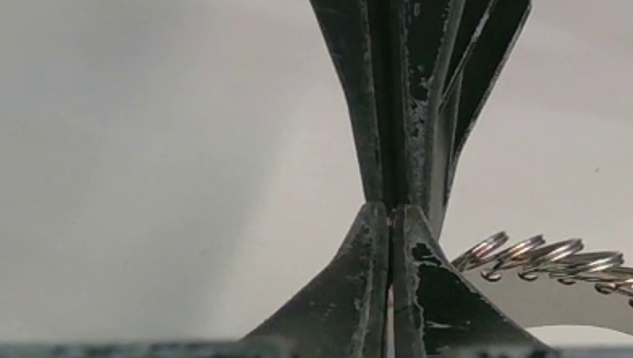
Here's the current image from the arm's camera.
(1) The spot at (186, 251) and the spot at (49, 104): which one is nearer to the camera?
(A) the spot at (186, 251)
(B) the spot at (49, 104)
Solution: (A)
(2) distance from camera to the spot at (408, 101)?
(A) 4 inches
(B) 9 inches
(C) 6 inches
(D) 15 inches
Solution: (C)
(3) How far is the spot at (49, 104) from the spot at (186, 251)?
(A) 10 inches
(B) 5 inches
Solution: (B)
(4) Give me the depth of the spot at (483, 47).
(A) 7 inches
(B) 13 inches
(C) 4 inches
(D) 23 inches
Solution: (A)
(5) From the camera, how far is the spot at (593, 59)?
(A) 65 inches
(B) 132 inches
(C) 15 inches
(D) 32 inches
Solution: (C)
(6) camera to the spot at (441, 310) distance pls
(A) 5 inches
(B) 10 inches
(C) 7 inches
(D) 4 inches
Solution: (D)
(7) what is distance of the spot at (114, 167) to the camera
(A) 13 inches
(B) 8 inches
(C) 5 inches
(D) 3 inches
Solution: (A)
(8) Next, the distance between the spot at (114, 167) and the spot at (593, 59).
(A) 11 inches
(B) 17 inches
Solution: (A)
